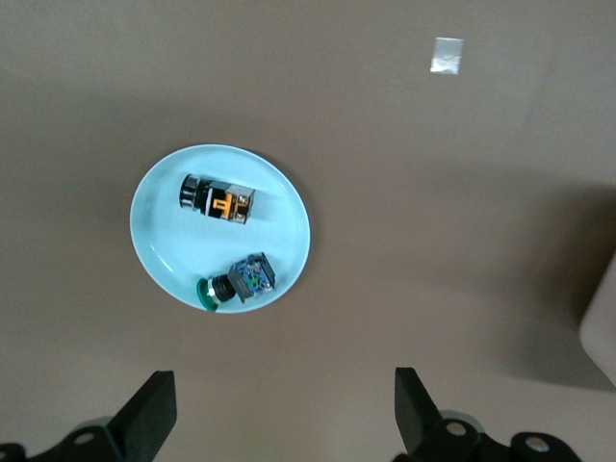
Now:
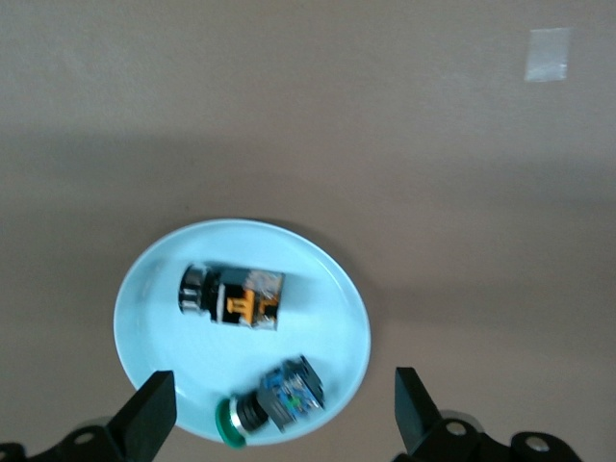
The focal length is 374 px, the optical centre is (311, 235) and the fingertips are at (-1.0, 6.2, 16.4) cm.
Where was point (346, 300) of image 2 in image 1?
[297, 214]
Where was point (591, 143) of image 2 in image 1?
[472, 121]
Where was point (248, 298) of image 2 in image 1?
[228, 200]
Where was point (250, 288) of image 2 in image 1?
[230, 192]
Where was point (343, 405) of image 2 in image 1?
[288, 288]
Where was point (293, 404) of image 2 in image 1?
[252, 282]
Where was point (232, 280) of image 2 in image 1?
[218, 187]
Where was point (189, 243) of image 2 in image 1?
[189, 159]
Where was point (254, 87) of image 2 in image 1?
[245, 53]
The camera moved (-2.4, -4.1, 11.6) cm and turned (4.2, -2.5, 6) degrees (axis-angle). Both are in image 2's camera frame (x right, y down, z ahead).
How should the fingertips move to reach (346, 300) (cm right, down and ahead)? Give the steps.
In image 1: (297, 214)
Lens distortion: small
Corrected for the turn = (297, 214) rotated by (-4.2, 2.5, -6) degrees = (313, 242)
Parallax in y = 242 - 300 = -58 px
Pixels from centre = 242 - 235 = 7 px
Depth = (focal length * move down - pixels from centre * move ahead) / parallax = (374 * (-4.1) - 7 * 11.6) / (-58) = (-1533.4 - 81.2) / (-58) = -1614.6 / (-58) = 27.8 cm
Right of the camera = (x - centre x) * depth / focal length = (346 - 311) * 27.8 / 374 = 2.6 cm
Down from the camera = (y - centre y) * depth / focal length = (300 - 235) * 27.8 / 374 = 4.8 cm
Offset = (right, down, depth) - fingertips = (2.6, 4.8, 27.8) - (-1.0, 6.2, 16.4) = (3.6, -1.4, 11.4) cm
Is that point where the fingertips would close? no
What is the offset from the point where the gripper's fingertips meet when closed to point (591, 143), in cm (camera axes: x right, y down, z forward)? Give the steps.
In image 1: (472, 121)
Lens distortion: small
Corrected for the turn = (472, 121) rotated by (-4.2, 2.5, -6) degrees = (477, 132)
Parallax in x = 477 - 591 = -114 px
Pixels from centre = 477 - 311 = 166 px
Depth = (focal length * move right - pixels from centre * move ahead) / parallax = (374 * (-2.4) - 166 * 11.6) / (-114) = (-897.6 - 1925.6) / (-114) = -2823.2 / (-114) = 24.8 cm
Right of the camera ≈ 18.8 cm
Down from the camera ≈ -6.1 cm
Offset = (right, down, depth) - fingertips = (18.8, -6.1, 24.8) - (-1.0, 6.2, 16.4) = (19.8, -12.3, 8.4) cm
Is that point where the fingertips would close? no
